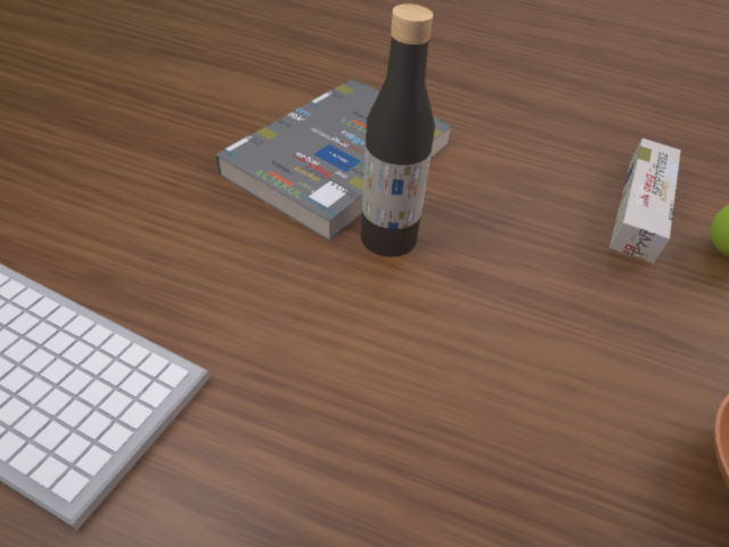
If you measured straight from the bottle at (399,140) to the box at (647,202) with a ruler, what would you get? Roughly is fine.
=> 12 inches.
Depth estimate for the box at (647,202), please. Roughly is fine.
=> 22 inches.
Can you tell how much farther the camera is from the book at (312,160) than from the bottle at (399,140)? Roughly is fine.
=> 6 inches.
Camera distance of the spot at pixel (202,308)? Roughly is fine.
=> 19 inches.
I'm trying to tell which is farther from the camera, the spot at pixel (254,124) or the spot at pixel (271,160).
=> The spot at pixel (254,124).
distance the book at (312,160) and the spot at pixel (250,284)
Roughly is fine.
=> 7 inches.
